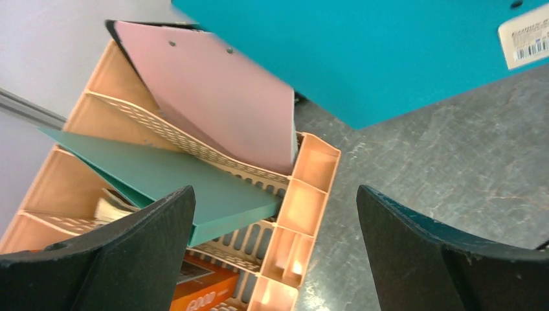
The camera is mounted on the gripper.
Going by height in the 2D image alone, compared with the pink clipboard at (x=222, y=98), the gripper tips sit lower.
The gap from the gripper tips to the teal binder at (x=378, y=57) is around 206mm.
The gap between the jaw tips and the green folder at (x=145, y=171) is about 239mm.
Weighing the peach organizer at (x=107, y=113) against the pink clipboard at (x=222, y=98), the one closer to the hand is the pink clipboard.
